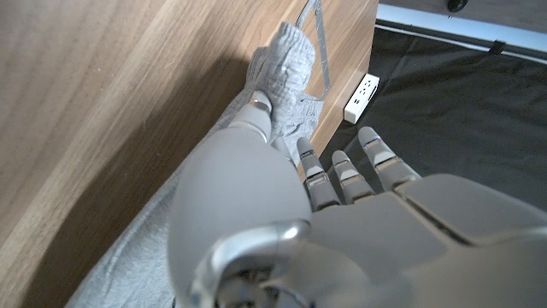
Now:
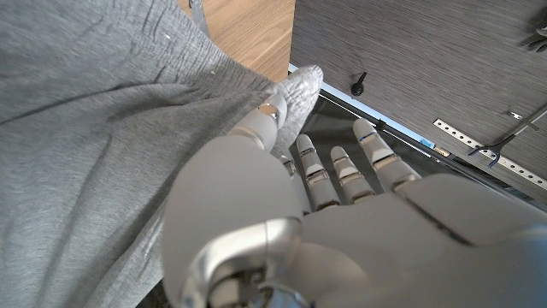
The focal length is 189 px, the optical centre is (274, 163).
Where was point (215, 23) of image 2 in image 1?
[327, 17]
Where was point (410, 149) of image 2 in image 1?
[545, 67]
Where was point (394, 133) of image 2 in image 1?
[518, 51]
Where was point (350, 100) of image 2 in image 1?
[447, 22]
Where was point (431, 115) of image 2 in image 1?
out of view
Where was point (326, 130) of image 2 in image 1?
[417, 72]
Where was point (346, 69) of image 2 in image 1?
out of view
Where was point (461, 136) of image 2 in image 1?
out of view
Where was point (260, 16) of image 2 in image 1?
out of view
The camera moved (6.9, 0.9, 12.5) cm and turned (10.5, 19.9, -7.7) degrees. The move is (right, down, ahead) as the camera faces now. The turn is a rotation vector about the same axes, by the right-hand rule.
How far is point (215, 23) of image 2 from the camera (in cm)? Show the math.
Same point in image 1: (327, 17)
Lens distortion: small, but non-square pixels can throw off triangulation
Estimated depth: about 24.4 cm
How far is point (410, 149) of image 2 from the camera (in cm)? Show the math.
Same point in image 1: (545, 67)
Lens distortion: small, but non-square pixels can throw off triangulation
Estimated depth: about 60.3 cm
